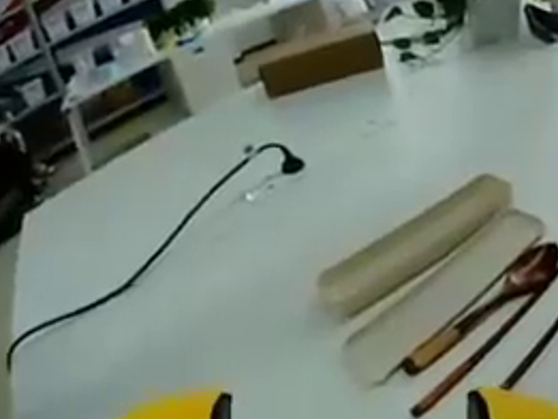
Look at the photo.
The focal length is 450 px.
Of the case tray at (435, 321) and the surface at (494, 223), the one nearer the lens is the case tray at (435, 321).
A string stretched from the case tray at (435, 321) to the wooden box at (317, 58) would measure 82.5 cm.
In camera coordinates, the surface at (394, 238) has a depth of 45.5 cm.
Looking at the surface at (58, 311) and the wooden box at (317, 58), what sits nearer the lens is the surface at (58, 311).
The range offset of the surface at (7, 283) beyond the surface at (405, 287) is 229.9 cm.
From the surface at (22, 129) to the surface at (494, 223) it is 552.4 cm.
